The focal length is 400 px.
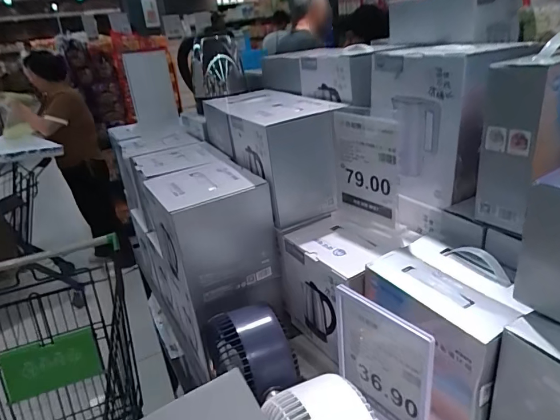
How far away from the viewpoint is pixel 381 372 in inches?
22.53

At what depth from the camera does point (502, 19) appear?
0.765 meters

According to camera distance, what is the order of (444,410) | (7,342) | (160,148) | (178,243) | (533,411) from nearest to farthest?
(533,411), (444,410), (178,243), (160,148), (7,342)

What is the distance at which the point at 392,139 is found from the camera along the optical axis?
2.210 ft

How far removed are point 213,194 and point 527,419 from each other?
536 mm

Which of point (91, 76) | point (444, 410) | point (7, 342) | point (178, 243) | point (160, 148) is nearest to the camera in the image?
point (444, 410)

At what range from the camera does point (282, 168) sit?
78.0cm

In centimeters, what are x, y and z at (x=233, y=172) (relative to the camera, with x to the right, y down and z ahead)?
(-9.1, -7.4, 78.2)

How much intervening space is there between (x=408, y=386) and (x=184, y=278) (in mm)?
425

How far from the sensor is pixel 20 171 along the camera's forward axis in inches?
81.15

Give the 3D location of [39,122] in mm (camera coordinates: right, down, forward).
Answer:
(-1265, -460, 2114)

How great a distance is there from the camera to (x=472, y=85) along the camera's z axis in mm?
587

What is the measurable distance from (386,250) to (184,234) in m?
0.341

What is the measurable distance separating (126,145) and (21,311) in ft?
1.900

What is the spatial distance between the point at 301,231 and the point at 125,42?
213.2 centimetres

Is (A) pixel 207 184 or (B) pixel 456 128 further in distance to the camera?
(A) pixel 207 184

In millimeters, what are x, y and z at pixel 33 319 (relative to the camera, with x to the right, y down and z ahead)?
(-720, 321, 1183)

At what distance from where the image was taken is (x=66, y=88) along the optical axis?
2.196 meters

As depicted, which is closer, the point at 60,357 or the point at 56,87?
the point at 60,357

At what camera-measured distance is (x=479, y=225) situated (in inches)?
23.54

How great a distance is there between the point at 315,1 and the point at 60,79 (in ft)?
4.538

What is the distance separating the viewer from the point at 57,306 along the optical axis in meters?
1.196

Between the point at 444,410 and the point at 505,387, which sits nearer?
the point at 505,387
